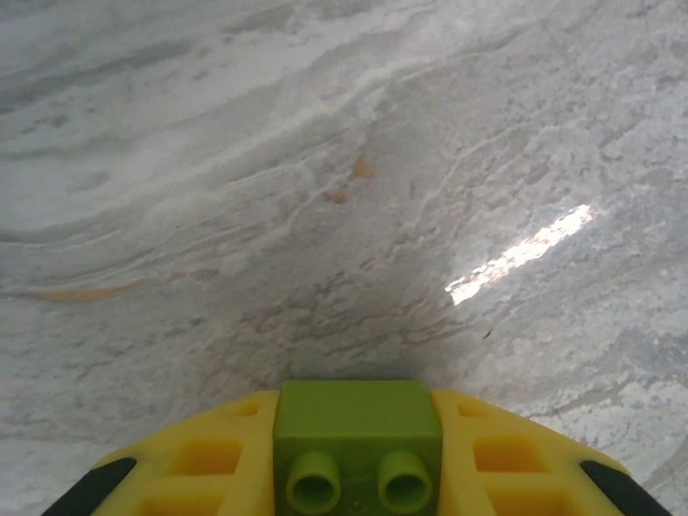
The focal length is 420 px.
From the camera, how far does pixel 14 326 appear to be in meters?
0.087

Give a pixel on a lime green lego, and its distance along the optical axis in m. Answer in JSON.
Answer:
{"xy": [358, 425], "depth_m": 0.073}

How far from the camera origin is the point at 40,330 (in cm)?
8.8

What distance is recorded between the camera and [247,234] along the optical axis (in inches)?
3.42

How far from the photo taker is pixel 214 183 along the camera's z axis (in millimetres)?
84

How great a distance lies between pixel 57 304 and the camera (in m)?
0.087

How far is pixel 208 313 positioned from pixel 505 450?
6.3 cm

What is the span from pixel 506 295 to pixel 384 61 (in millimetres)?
56

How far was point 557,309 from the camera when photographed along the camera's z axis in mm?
97

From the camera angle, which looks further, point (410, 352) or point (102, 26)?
point (410, 352)

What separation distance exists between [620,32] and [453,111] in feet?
0.121

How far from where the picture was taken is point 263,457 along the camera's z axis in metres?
0.065

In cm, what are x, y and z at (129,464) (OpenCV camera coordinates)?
(-3.2, 3.0, 6.1)

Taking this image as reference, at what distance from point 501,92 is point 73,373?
0.108m

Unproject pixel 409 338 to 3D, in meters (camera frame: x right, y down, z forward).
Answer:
(0.013, 0.018, 0.095)

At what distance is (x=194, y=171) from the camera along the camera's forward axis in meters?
0.083
